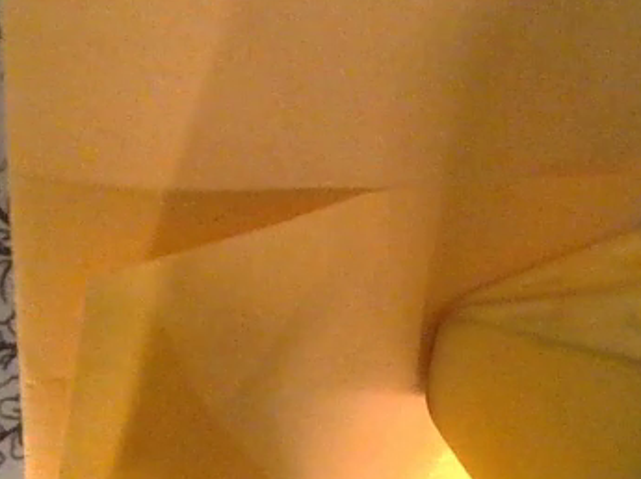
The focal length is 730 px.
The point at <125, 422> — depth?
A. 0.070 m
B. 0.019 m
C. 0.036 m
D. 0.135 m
A.
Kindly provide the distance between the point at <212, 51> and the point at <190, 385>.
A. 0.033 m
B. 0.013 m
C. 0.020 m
A.
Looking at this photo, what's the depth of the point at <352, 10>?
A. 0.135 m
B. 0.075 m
B.
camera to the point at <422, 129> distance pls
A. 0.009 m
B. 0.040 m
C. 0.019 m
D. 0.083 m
D.
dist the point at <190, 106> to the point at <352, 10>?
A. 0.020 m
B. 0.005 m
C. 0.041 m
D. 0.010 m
A.
